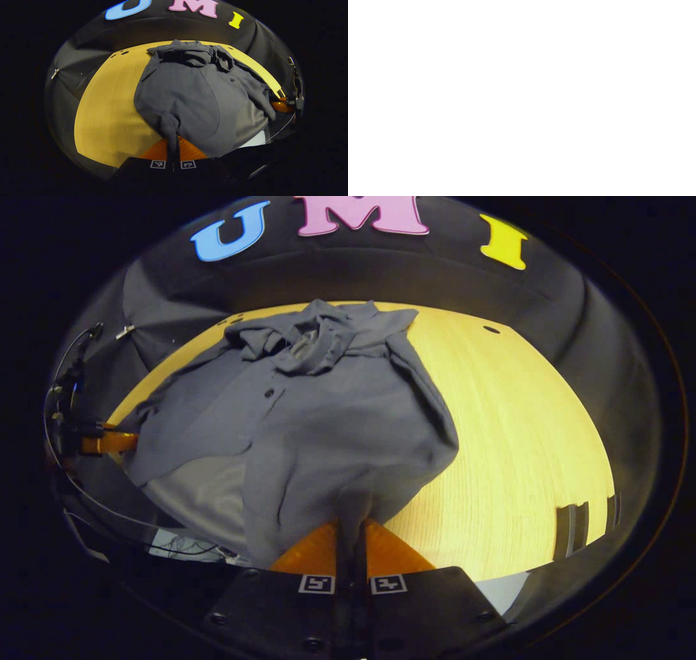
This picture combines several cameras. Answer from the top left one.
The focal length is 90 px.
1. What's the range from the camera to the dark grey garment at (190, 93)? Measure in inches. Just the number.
7.9
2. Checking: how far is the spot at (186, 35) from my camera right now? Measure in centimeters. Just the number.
49.6
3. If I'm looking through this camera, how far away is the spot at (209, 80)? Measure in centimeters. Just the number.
22.4
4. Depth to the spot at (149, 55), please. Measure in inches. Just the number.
14.5
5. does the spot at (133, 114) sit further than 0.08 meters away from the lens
yes
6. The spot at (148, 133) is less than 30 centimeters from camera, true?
yes
